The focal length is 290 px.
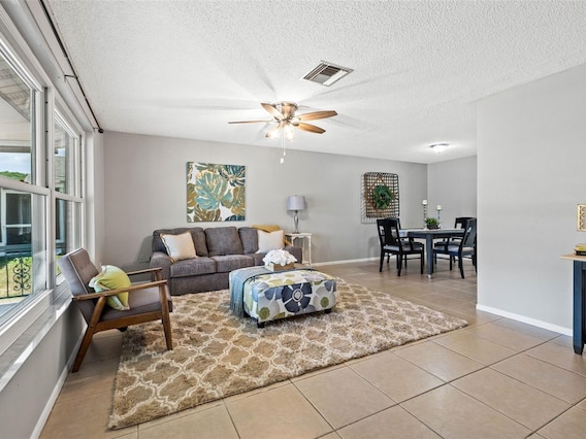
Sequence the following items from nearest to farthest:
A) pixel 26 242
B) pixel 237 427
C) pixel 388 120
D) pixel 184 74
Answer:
pixel 237 427
pixel 26 242
pixel 184 74
pixel 388 120

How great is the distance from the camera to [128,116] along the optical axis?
143 inches

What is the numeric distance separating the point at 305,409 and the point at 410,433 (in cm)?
55

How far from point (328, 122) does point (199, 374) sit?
3.38 metres

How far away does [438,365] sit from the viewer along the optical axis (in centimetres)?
211

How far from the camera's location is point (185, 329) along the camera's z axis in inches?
107

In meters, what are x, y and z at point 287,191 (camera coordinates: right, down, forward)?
(-0.12, -0.56, 5.68)

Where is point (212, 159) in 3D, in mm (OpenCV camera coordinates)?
(-1415, -1048, 4944)

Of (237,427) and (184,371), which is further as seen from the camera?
(184,371)

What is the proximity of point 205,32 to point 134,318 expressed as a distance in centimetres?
216

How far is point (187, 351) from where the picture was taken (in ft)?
7.42

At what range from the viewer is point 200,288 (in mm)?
4017

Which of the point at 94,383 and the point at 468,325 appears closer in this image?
the point at 94,383

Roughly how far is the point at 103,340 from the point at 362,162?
226 inches

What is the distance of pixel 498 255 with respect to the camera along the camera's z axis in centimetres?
312

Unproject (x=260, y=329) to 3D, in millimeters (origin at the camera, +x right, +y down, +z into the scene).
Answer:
(-312, 1039, 2703)

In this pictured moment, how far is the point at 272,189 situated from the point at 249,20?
3731mm

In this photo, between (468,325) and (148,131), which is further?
(148,131)

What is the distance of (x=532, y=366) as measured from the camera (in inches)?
82.7

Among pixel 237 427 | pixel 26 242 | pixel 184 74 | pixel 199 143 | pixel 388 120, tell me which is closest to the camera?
pixel 237 427

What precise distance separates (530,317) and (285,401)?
264 cm

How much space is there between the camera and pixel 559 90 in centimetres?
264

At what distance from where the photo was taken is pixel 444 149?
5.76 metres
